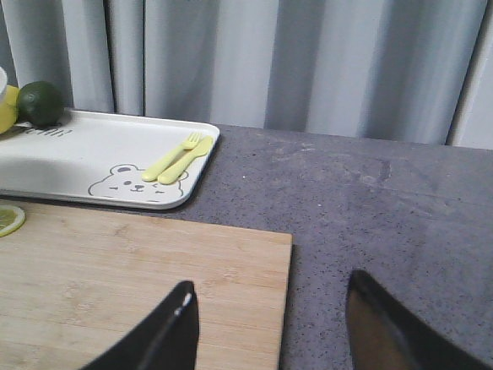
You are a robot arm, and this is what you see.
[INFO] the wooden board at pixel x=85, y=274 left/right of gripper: Left.
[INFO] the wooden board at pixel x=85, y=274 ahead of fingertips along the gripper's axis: 21.7 centimetres.
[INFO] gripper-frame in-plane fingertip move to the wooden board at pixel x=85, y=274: Left: 16.3 centimetres and down: 12.3 centimetres.
